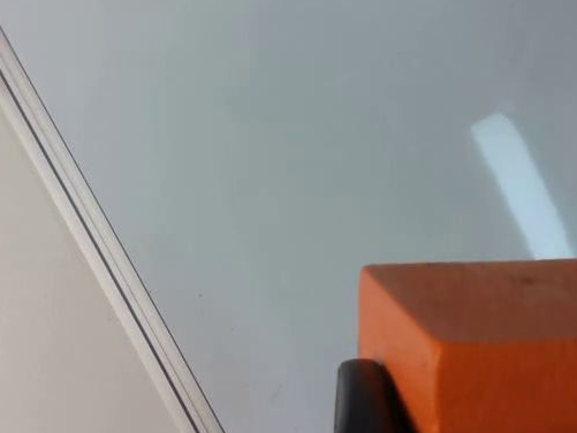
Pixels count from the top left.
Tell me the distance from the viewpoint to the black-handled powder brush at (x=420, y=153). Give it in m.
Black-handled powder brush not visible.
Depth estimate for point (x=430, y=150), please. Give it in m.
0.336
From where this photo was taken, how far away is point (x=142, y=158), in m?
0.335
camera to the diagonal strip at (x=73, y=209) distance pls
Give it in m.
0.332
